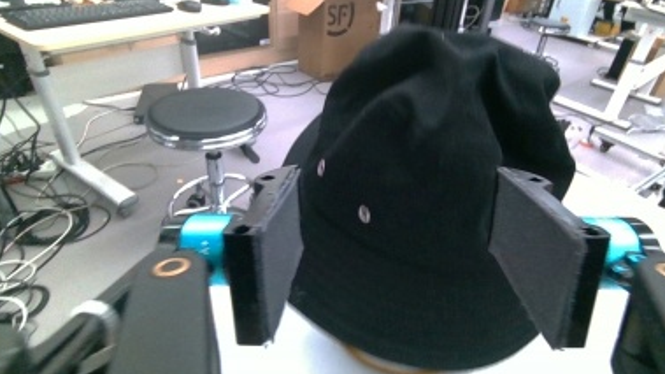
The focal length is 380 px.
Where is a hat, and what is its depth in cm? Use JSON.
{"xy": [427, 185], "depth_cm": 21.6}
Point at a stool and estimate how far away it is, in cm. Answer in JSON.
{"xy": [206, 118], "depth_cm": 100.0}
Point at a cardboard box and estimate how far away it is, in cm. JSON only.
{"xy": [339, 20], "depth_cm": 240.8}
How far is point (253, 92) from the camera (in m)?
2.32
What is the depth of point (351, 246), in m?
0.25
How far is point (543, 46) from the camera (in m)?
3.05
